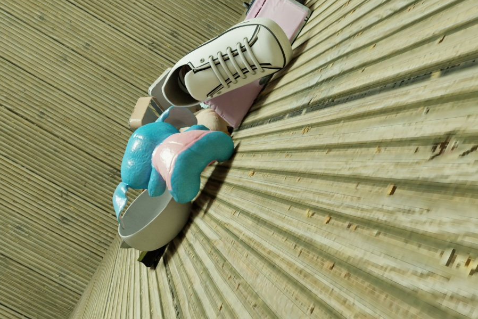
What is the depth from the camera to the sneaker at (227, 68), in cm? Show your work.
Opposite edges: (161, 89), (287, 37)
Physical span across the view ~ 20.9 cm
Apparent span = sqrt((287 - 161)**2 + (89 - 37)**2) = 136 px
Focal length ~ 490 px
Depth = focal length * physical span / apparent span = 490 * 20.9 / 136 = 75.3 cm
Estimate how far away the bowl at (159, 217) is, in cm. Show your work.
Opposite edges: (120, 219), (187, 218)
Physical span across the view ~ 11.3 cm
Apparent span = sqrt((187 - 120)**2 + (219 - 218)**2) = 67 px
Depth = focal length * physical span / apparent span = 490 * 11.3 / 67 = 82.6 cm
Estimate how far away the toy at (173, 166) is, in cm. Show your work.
Opposite edges: (206, 127), (119, 226)
Physical span across the view ~ 20.8 cm
Apparent span = sqrt((206 - 119)**2 + (226 - 127)**2) = 132 px
Depth = focal length * physical span / apparent span = 490 * 20.8 / 132 = 77.2 cm
